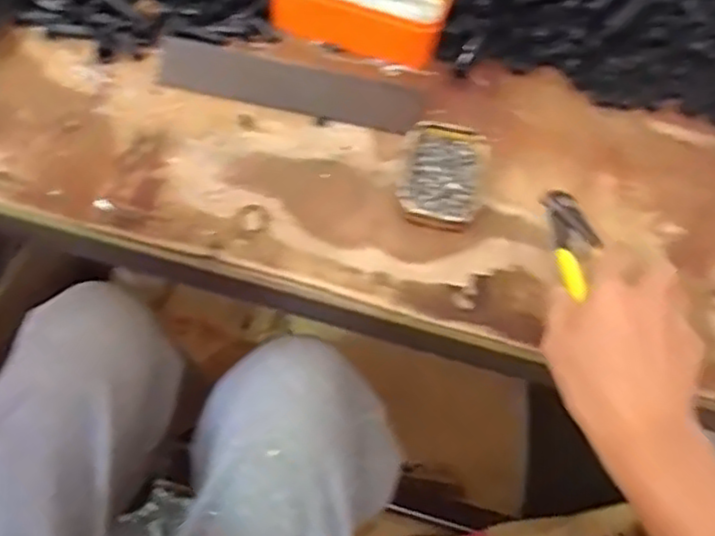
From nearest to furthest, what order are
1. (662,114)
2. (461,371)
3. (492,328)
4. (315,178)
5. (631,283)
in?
(631,283) → (492,328) → (315,178) → (662,114) → (461,371)

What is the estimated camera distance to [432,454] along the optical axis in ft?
3.678

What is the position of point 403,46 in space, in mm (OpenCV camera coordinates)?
(40, -193, 614)

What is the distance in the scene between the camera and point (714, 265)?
21.54 inches

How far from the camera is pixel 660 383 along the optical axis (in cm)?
38.7

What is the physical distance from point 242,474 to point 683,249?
0.373 meters

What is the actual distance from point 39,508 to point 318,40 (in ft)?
1.416

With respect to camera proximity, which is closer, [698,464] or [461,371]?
[698,464]

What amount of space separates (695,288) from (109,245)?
43.4 centimetres

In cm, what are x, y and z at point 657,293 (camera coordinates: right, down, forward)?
(17.7, 1.5, 42.6)

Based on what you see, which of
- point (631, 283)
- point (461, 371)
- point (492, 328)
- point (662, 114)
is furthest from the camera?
point (461, 371)

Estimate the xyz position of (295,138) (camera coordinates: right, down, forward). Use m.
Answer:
(-0.050, -0.105, 0.570)

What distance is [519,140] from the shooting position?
59.3cm

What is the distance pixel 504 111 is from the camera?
2.010ft

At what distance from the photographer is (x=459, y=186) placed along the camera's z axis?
55.1cm

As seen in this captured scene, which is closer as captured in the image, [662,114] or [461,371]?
[662,114]

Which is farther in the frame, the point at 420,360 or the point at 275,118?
the point at 420,360

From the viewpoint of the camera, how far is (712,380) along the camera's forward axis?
49.3cm

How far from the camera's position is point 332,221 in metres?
0.533

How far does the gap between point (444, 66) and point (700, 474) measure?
1.281 ft

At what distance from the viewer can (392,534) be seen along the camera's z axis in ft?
3.412

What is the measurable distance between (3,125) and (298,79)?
23.6 cm
